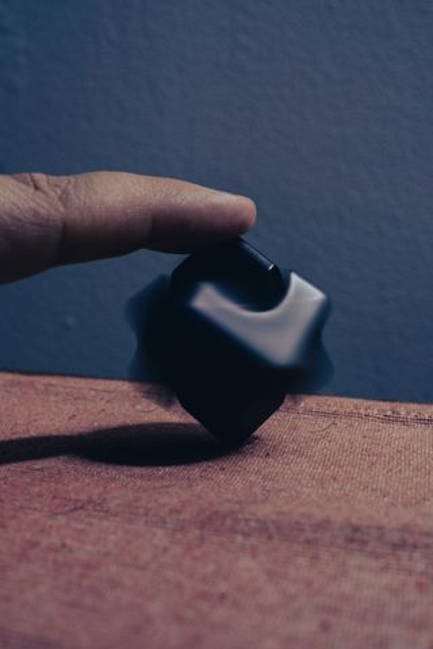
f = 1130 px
the black fidget toy z distance from camera (centimeters) ... 22
camera-to-spot at (190,357) distance (centimeters) ... 23
3D distance between the spot at (163,340) and the black fidget toy at (238,337) (centimeters) ... 2
3D dist the spot at (104,208) to the spot at (190,357) (centimeters) ... 4
the spot at (104,208) observed depth (centimeters) ... 23
viewer distance to the spot at (163,340) (centimeters) ... 23
